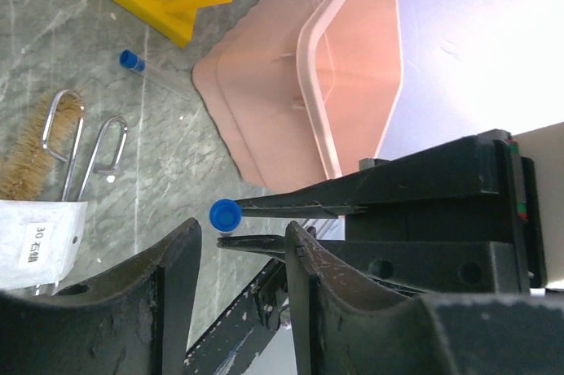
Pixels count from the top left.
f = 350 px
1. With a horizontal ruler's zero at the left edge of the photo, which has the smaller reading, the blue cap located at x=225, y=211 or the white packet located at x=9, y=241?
The white packet.
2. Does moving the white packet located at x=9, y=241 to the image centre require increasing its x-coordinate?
Yes.
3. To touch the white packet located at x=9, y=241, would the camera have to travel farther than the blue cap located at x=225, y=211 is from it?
Yes.
